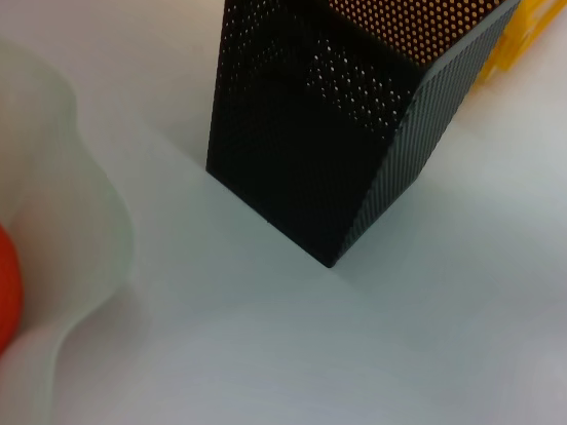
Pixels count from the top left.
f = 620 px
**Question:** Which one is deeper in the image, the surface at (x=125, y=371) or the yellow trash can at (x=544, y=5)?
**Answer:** the yellow trash can at (x=544, y=5)

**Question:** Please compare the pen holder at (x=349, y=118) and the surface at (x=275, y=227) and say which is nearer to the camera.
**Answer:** the pen holder at (x=349, y=118)

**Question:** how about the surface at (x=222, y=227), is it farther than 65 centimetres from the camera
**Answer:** nope

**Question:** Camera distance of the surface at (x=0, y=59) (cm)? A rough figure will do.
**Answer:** 22 centimetres

